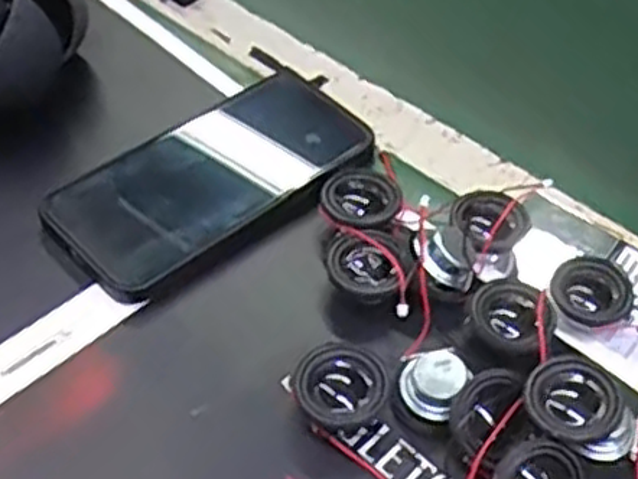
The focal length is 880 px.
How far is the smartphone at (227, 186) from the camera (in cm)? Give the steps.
Edges: (76, 260), (334, 99)
True size parallel to the image plane: about 14.4 cm
Apparent size = sqrt((334 - 76)^2 + (260 - 99)^2) = 304 px
Depth = focal length * true size / apparent size = 880 * 14.4 / 304 = 41.7 cm
